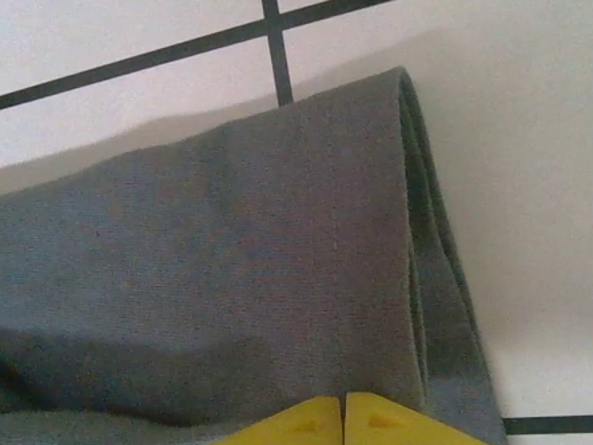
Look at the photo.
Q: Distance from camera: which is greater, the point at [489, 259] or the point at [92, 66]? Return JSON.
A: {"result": "point at [92, 66]"}
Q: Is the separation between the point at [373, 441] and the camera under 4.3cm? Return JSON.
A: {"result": false}
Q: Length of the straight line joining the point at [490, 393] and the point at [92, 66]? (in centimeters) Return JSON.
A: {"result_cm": 13.0}
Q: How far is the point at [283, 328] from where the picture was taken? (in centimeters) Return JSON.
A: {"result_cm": 11.3}
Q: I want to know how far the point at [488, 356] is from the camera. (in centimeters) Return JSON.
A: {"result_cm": 11.4}
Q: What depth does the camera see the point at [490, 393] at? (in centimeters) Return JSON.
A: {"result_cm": 11.2}
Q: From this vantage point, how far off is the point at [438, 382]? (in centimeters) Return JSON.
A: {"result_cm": 11.2}
